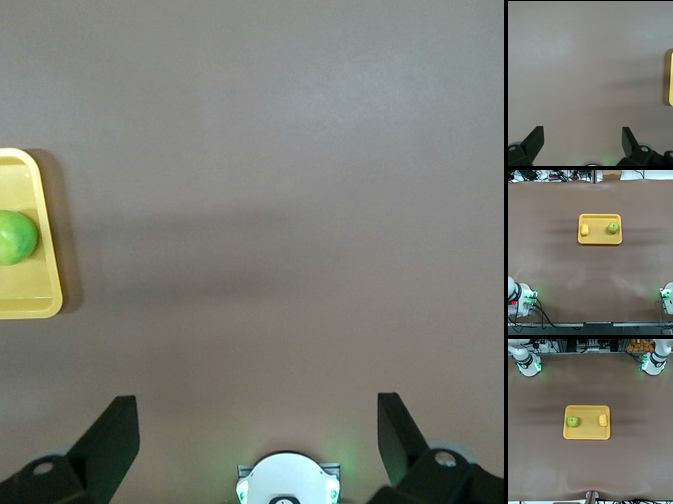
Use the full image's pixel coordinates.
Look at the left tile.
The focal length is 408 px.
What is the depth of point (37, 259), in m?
0.649
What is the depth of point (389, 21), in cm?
54.8
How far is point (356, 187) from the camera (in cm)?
60.9
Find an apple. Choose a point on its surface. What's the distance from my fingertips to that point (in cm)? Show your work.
Where the fingertips would meet: at (257, 401), depth ~ 16.4 cm
Apple: at (4, 237), depth ~ 57.5 cm
Ahead = object depth - fingertip depth = 57.5 - 16.4 = 41.1 cm
Right of the fingertips ~ -38.9 cm
Down from the fingertips ~ -8.2 cm
Distance = sqrt(ahead**2 + right**2 + down**2) = sqrt(41.1**2 + (-38.9)**2 + (-8.2)**2) = 57.2 cm
